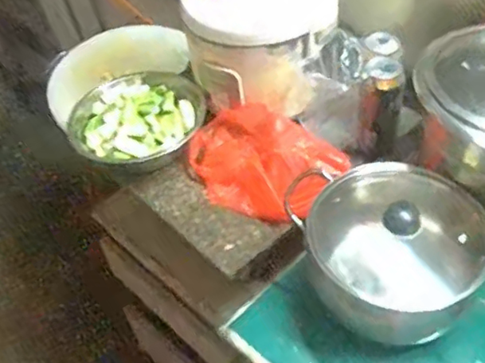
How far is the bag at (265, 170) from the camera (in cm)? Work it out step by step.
Edge pixels: (194, 133), (310, 209)
Physical size ≈ 21.5 cm
Size in pixels = √((310 - 194)² + (209 - 133)²) = 139 px
Focal length ≈ 580 px
Distance from the camera = focal length × physical size / size in pixels = 580 × 21.5 / 139 = 89.7 cm
